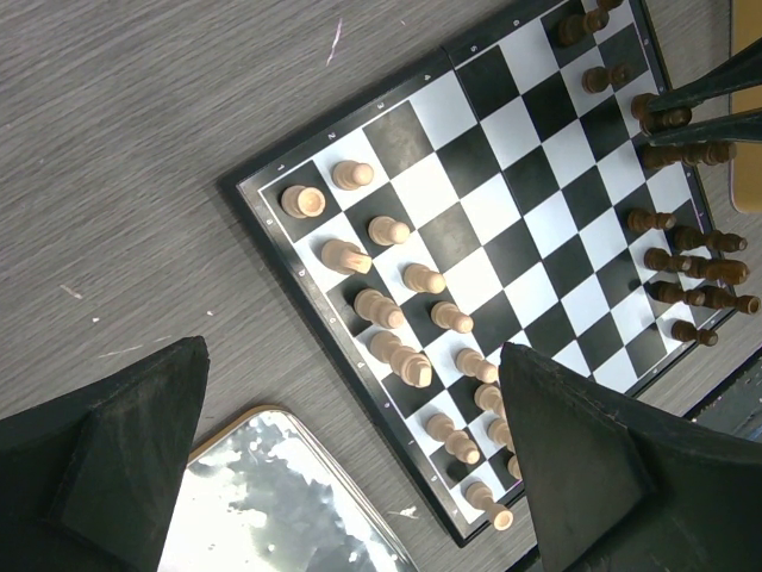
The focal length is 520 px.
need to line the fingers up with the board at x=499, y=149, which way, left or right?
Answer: right
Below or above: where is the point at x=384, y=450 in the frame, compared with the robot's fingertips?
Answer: below
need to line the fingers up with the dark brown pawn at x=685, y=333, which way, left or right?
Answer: right
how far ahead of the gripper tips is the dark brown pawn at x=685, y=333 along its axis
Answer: 12.9 cm
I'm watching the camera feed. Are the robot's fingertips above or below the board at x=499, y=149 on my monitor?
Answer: below
